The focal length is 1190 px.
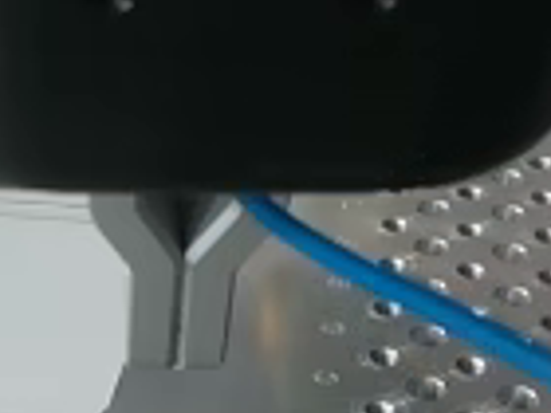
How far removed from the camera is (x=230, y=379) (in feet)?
0.940

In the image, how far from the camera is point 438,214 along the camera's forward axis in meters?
0.354

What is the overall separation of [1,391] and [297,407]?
1049mm

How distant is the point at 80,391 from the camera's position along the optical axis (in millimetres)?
1274

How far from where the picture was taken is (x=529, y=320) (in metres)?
0.310

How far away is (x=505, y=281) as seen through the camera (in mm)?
324

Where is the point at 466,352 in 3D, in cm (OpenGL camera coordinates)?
(4.6, -3.5, -29.8)

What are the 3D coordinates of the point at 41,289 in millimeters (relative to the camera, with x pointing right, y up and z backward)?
(-283, -100, -1431)

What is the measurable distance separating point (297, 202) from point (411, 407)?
0.092 metres

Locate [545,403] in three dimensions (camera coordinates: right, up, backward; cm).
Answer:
(6.1, -4.5, -28.3)

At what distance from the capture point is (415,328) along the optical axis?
306 millimetres

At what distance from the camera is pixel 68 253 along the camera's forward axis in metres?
1.497

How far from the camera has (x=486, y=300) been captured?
31.6 centimetres

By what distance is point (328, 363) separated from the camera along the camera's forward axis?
29.3 cm
